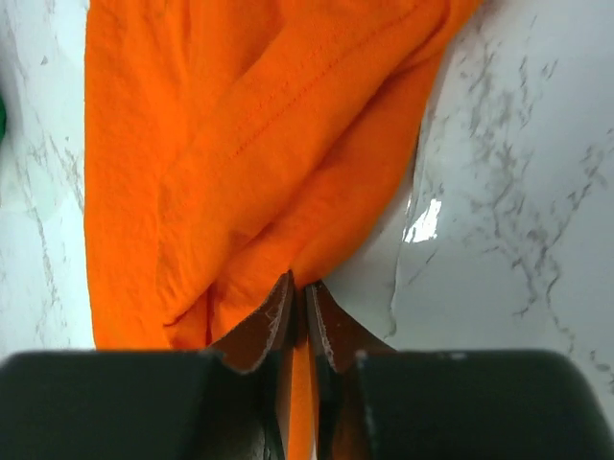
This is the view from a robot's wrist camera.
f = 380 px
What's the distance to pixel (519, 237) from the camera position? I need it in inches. Approx. 4.2 in
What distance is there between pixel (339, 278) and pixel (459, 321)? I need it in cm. Approx. 4.6 cm
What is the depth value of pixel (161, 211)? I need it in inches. Approx. 6.9 in
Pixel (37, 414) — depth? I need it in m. Approx. 0.031 m
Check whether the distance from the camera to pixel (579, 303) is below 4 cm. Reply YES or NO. NO
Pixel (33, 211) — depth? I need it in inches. Approx. 13.3 in
